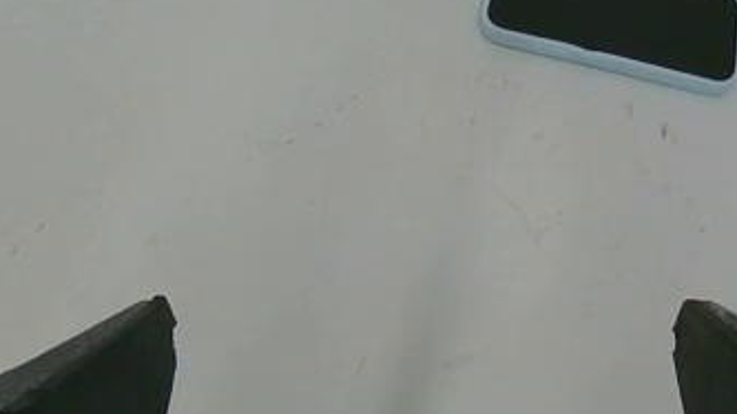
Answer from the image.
Robot self-check: advance 200 mm in gripper direction; still short of the light blue case at pixel (512, 38)?
A) Yes
B) No
A
If the gripper moves 620 mm in the direction it points, is it still short of the phone at pixel (609, 16), or not?
A) No
B) Yes
A
The phone at pixel (609, 16) — left of the gripper or not?
A) No
B) Yes
A
Would a move to the left bring the gripper in line with the light blue case at pixel (512, 38)?
A) No
B) Yes
A
